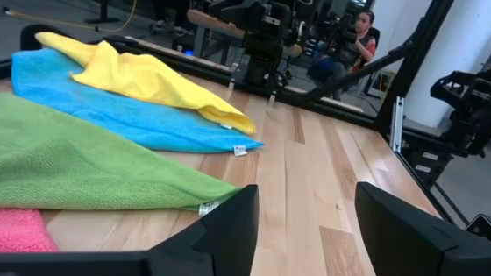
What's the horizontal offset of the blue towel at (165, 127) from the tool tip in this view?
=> Left: 7.4 inches
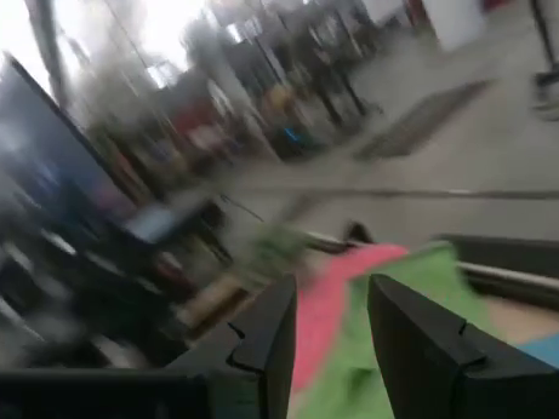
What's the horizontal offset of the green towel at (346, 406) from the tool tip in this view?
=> Right: 1.8 inches
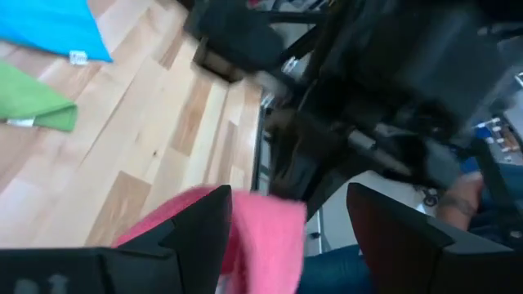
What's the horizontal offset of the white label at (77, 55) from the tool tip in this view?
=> Left: 10.7 inches
